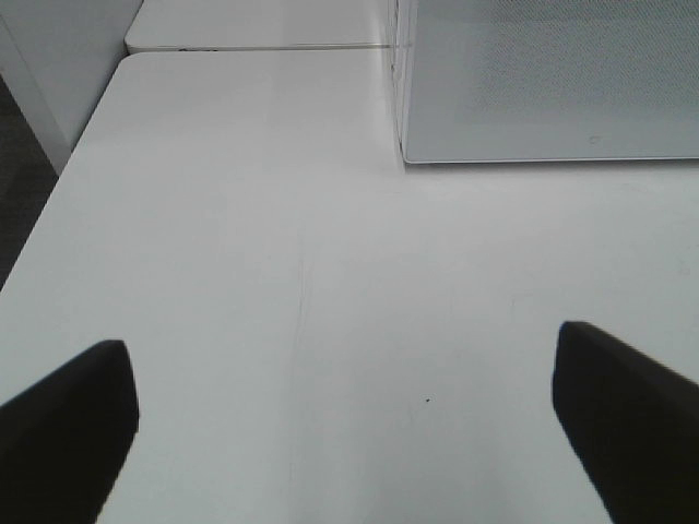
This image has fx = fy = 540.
From the look of it, pixel (427, 19) is 16 in from the camera.
The real-world distance between pixel (209, 370) and pixel (222, 223) is approximately 6 in.
A straight line from pixel (209, 162) to pixel (36, 24) would be 8 in long.
The depth of pixel (36, 24) is 21 in.
Ranking pixel (222, 223) and pixel (649, 438) by depth, the farther comes out as pixel (222, 223).
Seen from the camera, of pixel (209, 370) and pixel (209, 162) the further one is pixel (209, 162).
From the viewpoint of this photo, pixel (332, 197) is 20 in away.
